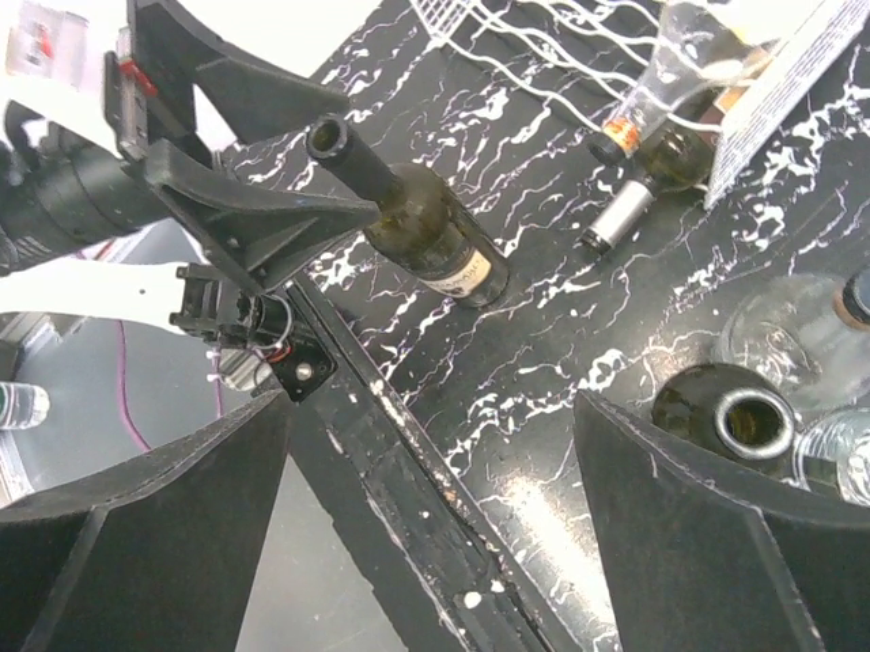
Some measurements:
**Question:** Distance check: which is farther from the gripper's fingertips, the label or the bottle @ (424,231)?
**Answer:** the label

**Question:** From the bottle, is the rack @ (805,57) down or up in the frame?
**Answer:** up

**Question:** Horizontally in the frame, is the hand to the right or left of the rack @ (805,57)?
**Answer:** left

